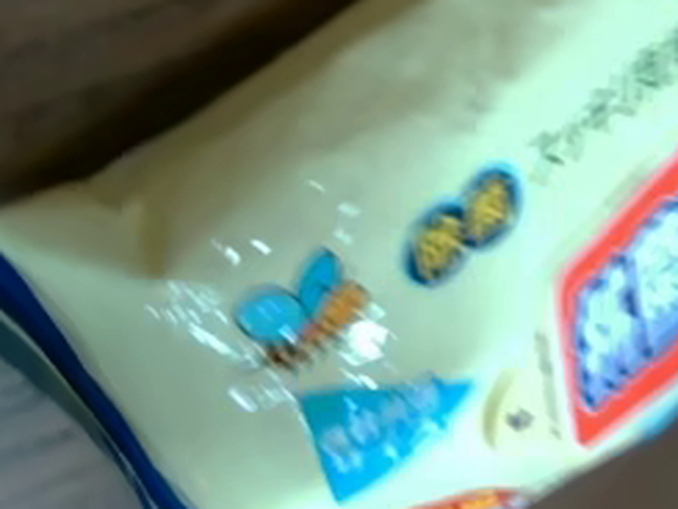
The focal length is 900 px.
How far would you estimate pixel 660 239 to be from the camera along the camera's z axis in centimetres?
14.8

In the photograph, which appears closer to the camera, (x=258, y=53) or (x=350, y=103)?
(x=350, y=103)

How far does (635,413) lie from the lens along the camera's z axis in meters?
0.17

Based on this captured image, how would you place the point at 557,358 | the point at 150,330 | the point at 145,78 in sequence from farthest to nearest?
the point at 557,358 → the point at 145,78 → the point at 150,330

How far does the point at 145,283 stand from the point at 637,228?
0.268 ft

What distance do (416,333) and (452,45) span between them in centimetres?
3.8

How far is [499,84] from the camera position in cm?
11.7

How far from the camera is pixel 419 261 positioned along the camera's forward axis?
0.382 feet

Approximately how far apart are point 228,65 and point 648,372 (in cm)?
9.2

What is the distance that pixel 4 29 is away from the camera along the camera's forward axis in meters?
0.11

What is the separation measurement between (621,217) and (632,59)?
24 mm

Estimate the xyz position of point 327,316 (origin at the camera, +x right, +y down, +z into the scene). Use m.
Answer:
(-0.001, 0.008, 0.112)

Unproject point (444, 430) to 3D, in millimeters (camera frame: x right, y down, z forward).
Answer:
(16, 27, 136)

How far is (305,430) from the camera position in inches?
4.77

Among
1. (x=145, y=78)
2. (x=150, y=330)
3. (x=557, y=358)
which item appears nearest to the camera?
(x=150, y=330)

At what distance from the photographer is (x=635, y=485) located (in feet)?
0.99

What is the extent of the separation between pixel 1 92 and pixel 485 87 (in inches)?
2.40

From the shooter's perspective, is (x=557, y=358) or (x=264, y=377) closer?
(x=264, y=377)

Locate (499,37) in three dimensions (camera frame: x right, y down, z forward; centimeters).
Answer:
(2.1, -2.8, 11.8)

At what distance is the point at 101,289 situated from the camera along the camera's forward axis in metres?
0.10

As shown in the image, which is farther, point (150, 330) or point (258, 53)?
point (258, 53)

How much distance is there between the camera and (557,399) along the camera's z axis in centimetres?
15.0
